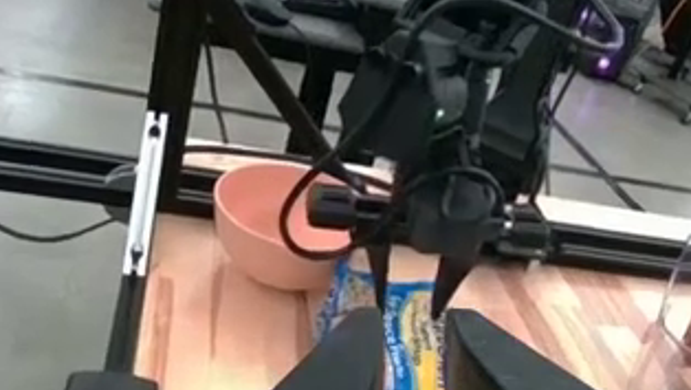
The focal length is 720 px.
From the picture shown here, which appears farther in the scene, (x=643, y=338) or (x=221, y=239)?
(x=643, y=338)

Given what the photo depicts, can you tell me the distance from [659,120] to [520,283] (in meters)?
4.25

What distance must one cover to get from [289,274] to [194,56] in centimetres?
21.3

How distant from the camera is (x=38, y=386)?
156.7 centimetres

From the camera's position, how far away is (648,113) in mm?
4618

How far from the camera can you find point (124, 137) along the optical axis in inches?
104.90

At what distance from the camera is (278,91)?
0.68 meters

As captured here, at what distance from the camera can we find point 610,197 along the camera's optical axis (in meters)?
3.33

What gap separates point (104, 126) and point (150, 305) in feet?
7.40

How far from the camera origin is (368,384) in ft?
0.26

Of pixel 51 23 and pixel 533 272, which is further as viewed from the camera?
pixel 51 23

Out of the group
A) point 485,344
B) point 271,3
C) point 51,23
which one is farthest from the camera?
point 51,23

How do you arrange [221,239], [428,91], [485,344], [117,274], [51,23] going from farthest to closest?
[51,23], [117,274], [221,239], [428,91], [485,344]

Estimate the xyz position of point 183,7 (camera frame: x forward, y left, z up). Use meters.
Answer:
(0.622, 0.140, 0.161)

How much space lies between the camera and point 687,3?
4833 millimetres

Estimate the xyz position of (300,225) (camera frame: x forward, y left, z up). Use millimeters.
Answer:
(700, 44, -30)

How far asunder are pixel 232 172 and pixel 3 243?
1.54m

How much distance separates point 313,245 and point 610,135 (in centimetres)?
376.9

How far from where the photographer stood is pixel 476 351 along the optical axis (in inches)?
3.46

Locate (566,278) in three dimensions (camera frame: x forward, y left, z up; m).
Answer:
(0.816, -0.253, -0.096)

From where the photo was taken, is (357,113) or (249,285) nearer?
(357,113)

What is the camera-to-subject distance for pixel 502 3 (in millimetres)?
462

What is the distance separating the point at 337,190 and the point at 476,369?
17.47 inches
